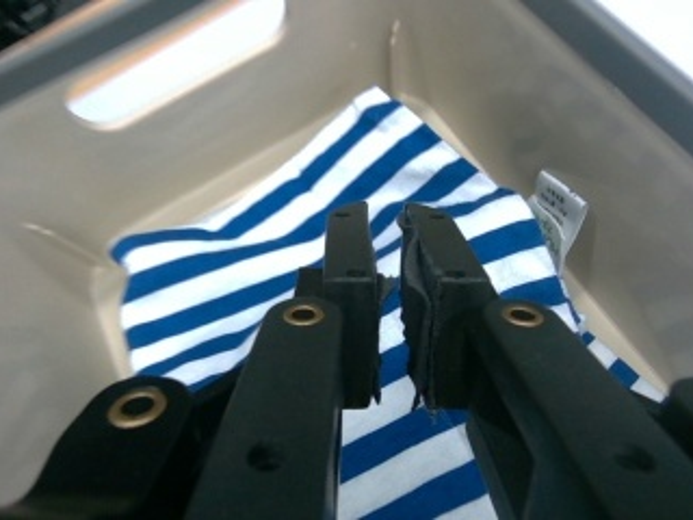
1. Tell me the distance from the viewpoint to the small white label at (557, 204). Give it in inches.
6.1 in
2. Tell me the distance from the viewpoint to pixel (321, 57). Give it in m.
0.192 m
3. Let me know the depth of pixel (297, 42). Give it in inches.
7.2 in
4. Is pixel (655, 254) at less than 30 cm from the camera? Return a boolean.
true
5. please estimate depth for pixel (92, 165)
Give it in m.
0.178 m
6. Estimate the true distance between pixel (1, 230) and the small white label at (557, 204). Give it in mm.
193 mm
